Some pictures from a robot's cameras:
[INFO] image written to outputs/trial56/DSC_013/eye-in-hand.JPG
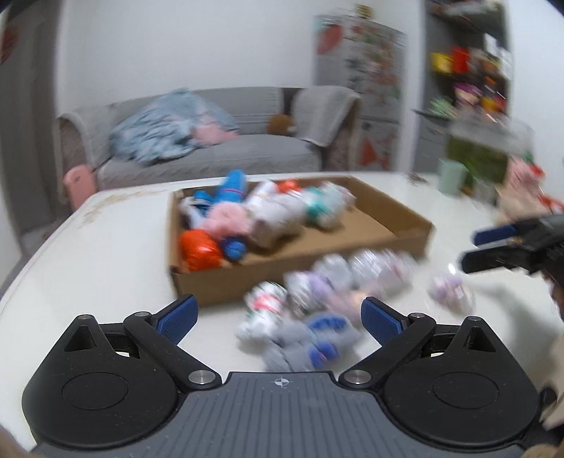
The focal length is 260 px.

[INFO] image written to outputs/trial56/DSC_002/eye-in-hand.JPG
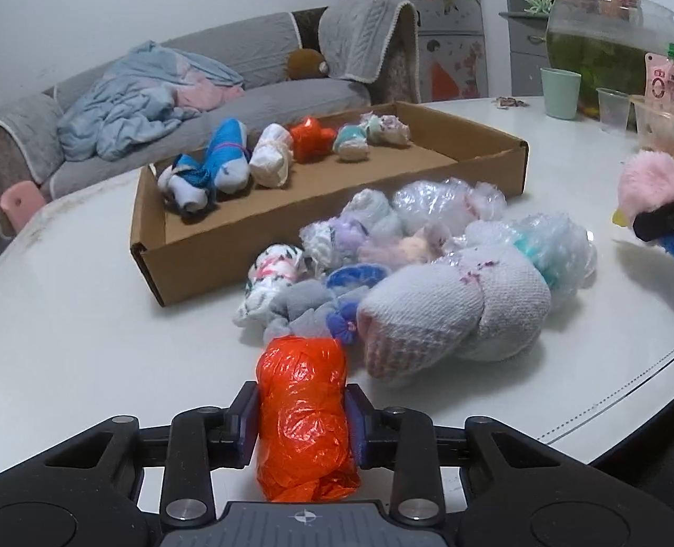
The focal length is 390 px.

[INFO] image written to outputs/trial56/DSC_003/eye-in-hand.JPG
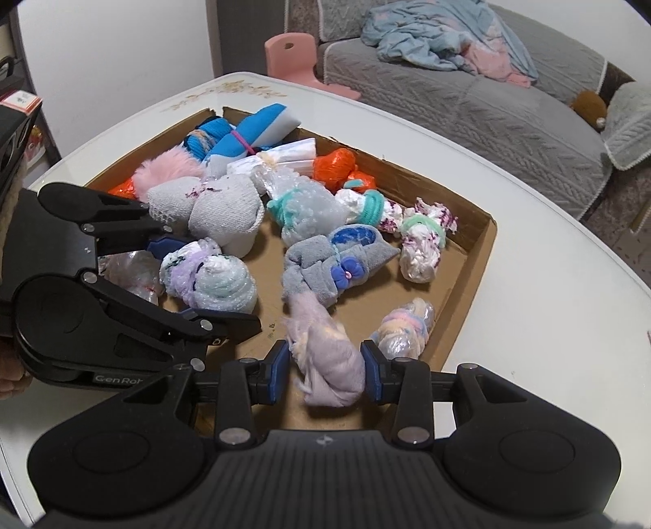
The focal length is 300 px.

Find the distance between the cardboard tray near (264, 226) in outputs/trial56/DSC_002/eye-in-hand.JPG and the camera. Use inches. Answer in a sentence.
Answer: Looking through the camera, the cardboard tray near (264, 226) in outputs/trial56/DSC_002/eye-in-hand.JPG is about 9.3 in away.
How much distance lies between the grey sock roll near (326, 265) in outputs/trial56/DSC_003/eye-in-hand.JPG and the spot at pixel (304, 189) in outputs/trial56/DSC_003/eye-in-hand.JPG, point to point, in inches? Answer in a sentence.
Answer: Taking depth into account, the grey sock roll near (326, 265) in outputs/trial56/DSC_003/eye-in-hand.JPG and the spot at pixel (304, 189) in outputs/trial56/DSC_003/eye-in-hand.JPG are 1.9 in apart.
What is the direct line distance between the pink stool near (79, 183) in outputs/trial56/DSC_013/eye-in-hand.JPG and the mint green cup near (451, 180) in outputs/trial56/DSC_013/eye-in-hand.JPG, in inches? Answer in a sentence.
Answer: Between the pink stool near (79, 183) in outputs/trial56/DSC_013/eye-in-hand.JPG and the mint green cup near (451, 180) in outputs/trial56/DSC_013/eye-in-hand.JPG, the distance is 51.8 in.
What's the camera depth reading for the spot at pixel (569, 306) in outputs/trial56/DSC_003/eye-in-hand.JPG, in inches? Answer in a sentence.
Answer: The estimated depth of the spot at pixel (569, 306) in outputs/trial56/DSC_003/eye-in-hand.JPG from the camera is 7.7 in.
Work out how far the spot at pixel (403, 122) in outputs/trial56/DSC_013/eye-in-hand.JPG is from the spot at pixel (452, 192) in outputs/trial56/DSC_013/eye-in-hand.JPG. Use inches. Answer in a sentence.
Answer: The vector from the spot at pixel (403, 122) in outputs/trial56/DSC_013/eye-in-hand.JPG to the spot at pixel (452, 192) in outputs/trial56/DSC_013/eye-in-hand.JPG has a length of 49.0 in.
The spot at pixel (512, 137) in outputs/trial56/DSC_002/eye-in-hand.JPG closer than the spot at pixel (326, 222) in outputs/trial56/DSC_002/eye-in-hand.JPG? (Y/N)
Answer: N.
